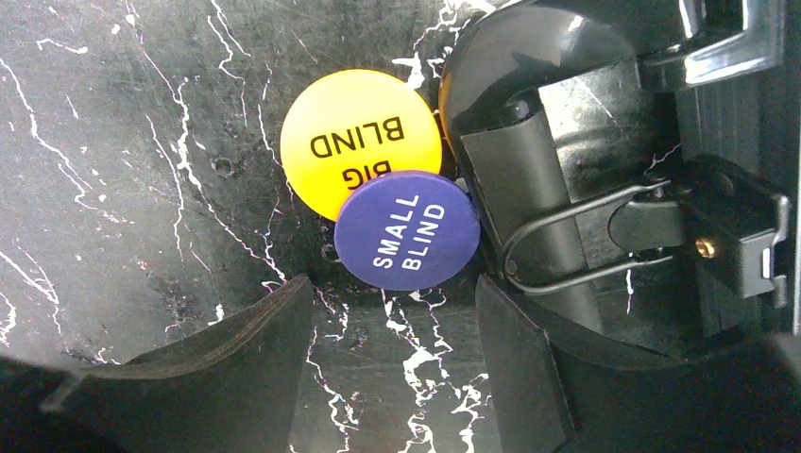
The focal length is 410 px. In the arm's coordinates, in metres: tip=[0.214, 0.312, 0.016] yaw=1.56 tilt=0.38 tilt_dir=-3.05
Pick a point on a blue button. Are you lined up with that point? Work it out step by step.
Blue button: pixel (407, 230)
Spot straight below the gripper: (379, 279)
Error right in the picture ≈ 0.010 m
Error up in the picture ≈ 0.023 m
Picture right, in the arm's axes = (cos(yaw), sin(yaw)) = (cos(1.56), sin(1.56)) = (0.011, 1.000)
Picture up, in the arm's axes = (-sin(yaw), cos(yaw)) = (-1.000, 0.011)
Move = error right * picture right + error up * picture up = 0.010 * (0.011, 1.000) + 0.023 * (-1.000, 0.011) = (-0.023, 0.010) m
Goal = tip + move = (0.214, 0.312) + (-0.023, 0.010) = (0.191, 0.322) m
Length of the move = sqrt((-0.023)^2 + 0.010^2) = 0.025 m
Lined up (within 0.02 m)? 0.025 >= 0.02, so no
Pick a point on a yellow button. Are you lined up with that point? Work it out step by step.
Yellow button: pixel (360, 132)
Spot straight below the gripper: (379, 279)
Error right in the picture ≈ -0.005 m
Error up in the picture ≈ 0.054 m
Picture right, in the arm's axes = (cos(yaw), sin(yaw)) = (cos(1.56), sin(1.56)) = (0.011, 1.000)
Picture up, in the arm's axes = (-sin(yaw), cos(yaw)) = (-1.000, 0.011)
Move = error right * picture right + error up * picture up = -0.005 * (0.011, 1.000) + 0.054 * (-1.000, 0.011) = (-0.054, -0.004) m
Goal = tip + move = (0.214, 0.312) + (-0.054, -0.004) = (0.160, 0.308) m
Length of the move = sqrt((-0.054)^2 + (-0.004)^2) = 0.054 m
Lined up (within 0.02 m)? 0.054 >= 0.02, so no
